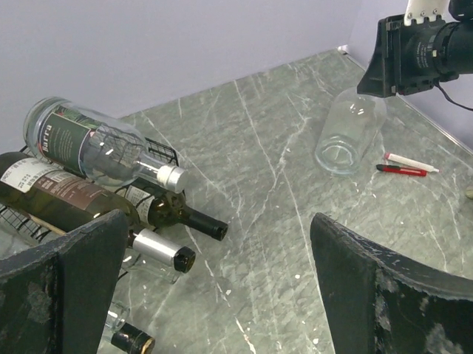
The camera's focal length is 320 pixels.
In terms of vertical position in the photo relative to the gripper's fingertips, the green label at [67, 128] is further up.
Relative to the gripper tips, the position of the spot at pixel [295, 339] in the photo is lower.
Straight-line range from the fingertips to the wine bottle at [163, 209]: 36.5cm.
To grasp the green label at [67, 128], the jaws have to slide left.
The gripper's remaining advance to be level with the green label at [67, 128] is 23.1cm.
